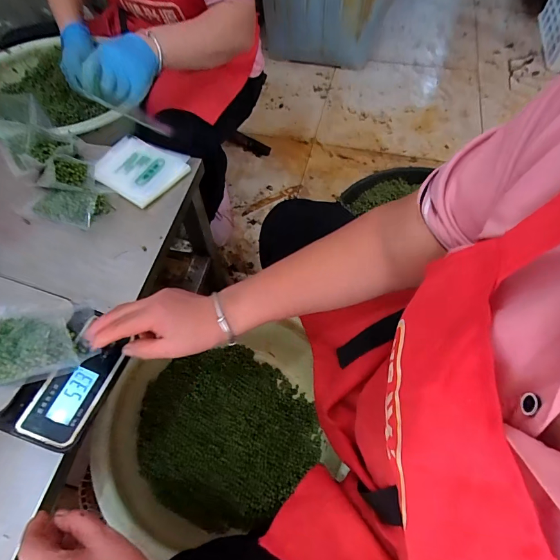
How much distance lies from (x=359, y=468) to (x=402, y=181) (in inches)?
32.05

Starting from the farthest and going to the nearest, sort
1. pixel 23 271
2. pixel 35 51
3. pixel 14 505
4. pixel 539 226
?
pixel 35 51 > pixel 23 271 > pixel 14 505 > pixel 539 226

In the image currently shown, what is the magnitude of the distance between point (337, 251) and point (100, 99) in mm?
481

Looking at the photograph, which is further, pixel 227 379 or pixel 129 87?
pixel 227 379

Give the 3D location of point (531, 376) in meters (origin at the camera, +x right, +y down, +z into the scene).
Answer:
(0.129, 0.049, 0.186)

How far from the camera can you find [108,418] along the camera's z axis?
21.82 inches

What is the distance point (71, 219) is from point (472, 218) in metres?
0.557

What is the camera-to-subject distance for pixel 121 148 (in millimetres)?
646

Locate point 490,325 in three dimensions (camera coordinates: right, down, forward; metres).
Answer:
(0.116, 0.025, 0.199)

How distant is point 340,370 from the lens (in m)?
0.516

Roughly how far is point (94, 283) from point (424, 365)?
17.62 inches

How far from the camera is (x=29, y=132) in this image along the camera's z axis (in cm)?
56.5

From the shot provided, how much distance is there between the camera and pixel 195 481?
1.858 ft

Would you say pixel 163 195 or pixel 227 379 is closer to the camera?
pixel 163 195

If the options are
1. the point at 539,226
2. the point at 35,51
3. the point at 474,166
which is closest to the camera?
the point at 539,226

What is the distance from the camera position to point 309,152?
53.98 inches

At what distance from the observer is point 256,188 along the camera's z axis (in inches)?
49.06

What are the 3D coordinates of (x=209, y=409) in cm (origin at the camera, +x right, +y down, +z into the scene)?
(-12.1, 22.3, 62.2)

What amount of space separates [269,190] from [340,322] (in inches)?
31.29

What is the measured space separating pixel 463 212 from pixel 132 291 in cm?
42.4

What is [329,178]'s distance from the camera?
1293 mm

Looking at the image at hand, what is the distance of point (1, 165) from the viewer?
2.081 feet

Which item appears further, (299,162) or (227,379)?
(299,162)
